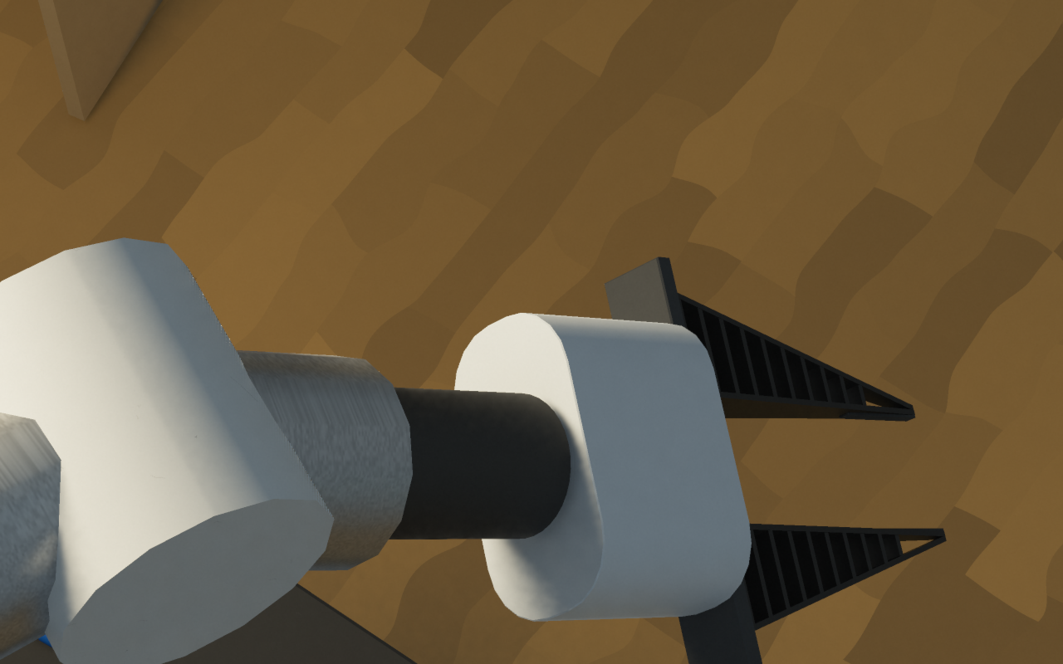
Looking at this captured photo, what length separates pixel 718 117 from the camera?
2226mm

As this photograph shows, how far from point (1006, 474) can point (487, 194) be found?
1.457 feet

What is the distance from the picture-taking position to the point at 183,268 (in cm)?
72.4

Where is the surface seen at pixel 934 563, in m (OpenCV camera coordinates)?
(0.288, 0.166, 2.062)

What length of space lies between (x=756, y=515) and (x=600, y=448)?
4.239 feet

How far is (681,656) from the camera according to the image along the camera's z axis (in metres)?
2.029

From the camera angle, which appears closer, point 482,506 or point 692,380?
point 482,506

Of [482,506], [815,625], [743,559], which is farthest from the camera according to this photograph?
[815,625]

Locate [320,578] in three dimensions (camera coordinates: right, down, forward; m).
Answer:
(-0.151, 0.175, 2.054)

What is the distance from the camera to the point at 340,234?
7.148ft

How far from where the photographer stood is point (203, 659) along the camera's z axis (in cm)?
126.3

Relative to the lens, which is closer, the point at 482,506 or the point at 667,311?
the point at 482,506

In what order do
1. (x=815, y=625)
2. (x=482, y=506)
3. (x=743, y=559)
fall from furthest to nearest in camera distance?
(x=815, y=625) > (x=743, y=559) > (x=482, y=506)

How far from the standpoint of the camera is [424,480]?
756 mm

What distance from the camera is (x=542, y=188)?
2.197 metres

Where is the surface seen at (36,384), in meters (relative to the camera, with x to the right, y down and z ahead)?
(-0.118, 0.013, 0.684)

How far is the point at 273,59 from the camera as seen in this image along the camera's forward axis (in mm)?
2248

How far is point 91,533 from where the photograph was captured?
0.670m

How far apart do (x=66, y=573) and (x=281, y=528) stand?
0.053 m

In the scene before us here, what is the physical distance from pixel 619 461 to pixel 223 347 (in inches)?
5.56

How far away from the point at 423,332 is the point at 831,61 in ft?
1.292

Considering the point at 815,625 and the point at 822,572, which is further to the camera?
the point at 815,625

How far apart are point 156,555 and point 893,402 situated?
33.7 centimetres
